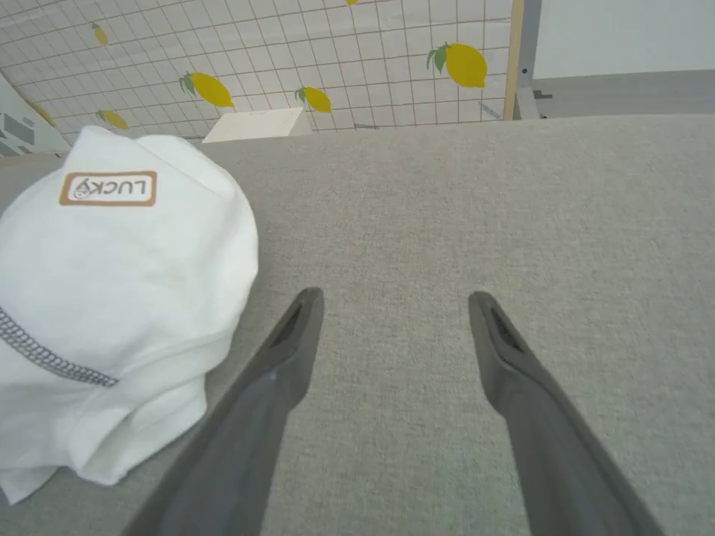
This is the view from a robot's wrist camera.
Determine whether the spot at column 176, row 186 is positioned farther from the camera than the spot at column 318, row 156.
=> no
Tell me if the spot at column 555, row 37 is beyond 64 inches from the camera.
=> no
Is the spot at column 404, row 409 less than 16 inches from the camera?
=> yes
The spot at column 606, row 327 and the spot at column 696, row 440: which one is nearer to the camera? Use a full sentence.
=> Measured from the camera, the closer of the spot at column 606, row 327 and the spot at column 696, row 440 is the spot at column 696, row 440.
